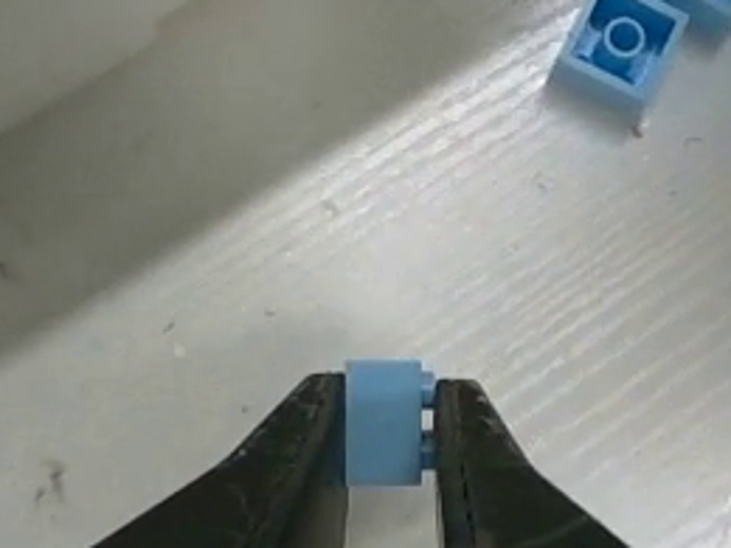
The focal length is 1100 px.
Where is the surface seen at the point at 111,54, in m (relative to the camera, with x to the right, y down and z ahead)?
(-0.039, -0.034, 0.175)

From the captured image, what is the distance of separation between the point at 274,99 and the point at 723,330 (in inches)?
3.22

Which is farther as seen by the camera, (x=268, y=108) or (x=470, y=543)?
(x=268, y=108)

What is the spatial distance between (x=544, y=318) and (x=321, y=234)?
3.8 centimetres

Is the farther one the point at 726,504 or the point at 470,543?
the point at 726,504

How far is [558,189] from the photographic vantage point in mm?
177

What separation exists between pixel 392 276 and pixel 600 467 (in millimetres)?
45

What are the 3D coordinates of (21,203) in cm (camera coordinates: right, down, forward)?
(-5.4, -1.1, 17.8)

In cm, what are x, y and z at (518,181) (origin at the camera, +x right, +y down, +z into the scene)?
(2.5, -1.5, 17.8)

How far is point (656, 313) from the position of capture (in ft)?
0.574

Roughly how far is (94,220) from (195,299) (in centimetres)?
2.0

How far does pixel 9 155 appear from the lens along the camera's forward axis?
0.587 ft

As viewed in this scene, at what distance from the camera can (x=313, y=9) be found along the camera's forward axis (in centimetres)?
18.1

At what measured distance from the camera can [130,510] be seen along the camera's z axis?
173 millimetres

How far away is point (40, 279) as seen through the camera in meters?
0.177

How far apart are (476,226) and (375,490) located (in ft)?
0.147

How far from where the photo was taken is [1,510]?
0.567 feet

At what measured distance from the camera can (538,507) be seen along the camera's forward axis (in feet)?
0.317

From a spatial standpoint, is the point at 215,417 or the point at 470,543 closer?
the point at 470,543

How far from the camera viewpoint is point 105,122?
0.589 feet
